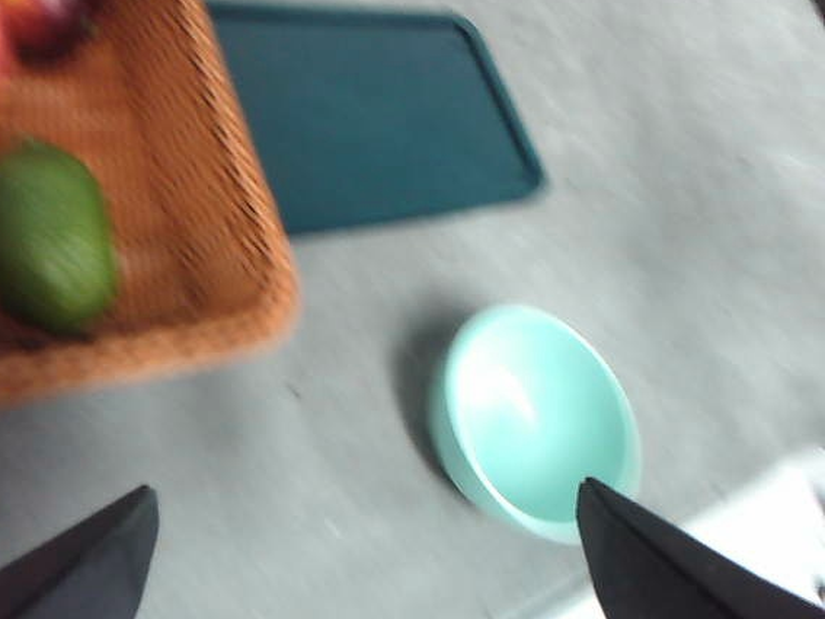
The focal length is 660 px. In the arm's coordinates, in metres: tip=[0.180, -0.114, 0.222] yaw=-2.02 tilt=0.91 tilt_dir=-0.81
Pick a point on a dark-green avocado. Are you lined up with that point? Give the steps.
Dark-green avocado: pixel (45, 255)
Spot straight below the gripper: (181, 606)
Error right in the picture ≈ -0.078 m
Error up in the picture ≈ 0.118 m
Picture right, in the arm's axes = (cos(yaw), sin(yaw)) = (cos(-2.02), sin(-2.02)) = (-0.434, -0.901)
Picture up, in the arm's axes = (-sin(yaw), cos(yaw)) = (0.901, -0.434)
Move = error right · picture right + error up · picture up = -0.078 · (-0.434, -0.901) + 0.118 · (0.901, -0.434) = (0.140, 0.019) m
New position = tip + move = (0.180, -0.114) + (0.140, 0.019) = (0.320, -0.095) m
Distance to move = √(0.140² + 0.019²) = 0.141 m
Lined up (within 0.02 m)? 0.141 ≥ 0.02, so no
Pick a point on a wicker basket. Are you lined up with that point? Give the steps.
Wicker basket: pixel (207, 283)
Spot straight below the gripper: (181, 606)
Error right in the picture ≈ -0.010 m (measured parallel to the ground, though from here the point appears right of the landing spot)
Error up in the picture ≈ 0.148 m
Picture right, in the arm's axes = (cos(yaw), sin(yaw)) = (cos(-2.02), sin(-2.02)) = (-0.434, -0.901)
Picture up, in the arm's axes = (-sin(yaw), cos(yaw)) = (0.901, -0.434)
Move = error right · picture right + error up · picture up = -0.010 · (-0.434, -0.901) + 0.148 · (0.901, -0.434) = (0.138, -0.055) m
New position = tip + move = (0.180, -0.114) + (0.138, -0.055) = (0.318, -0.169) m
Distance to move = √(0.138² + (-0.055)²) = 0.149 m
Lined up (within 0.02 m)? 0.149 ≥ 0.02, so no
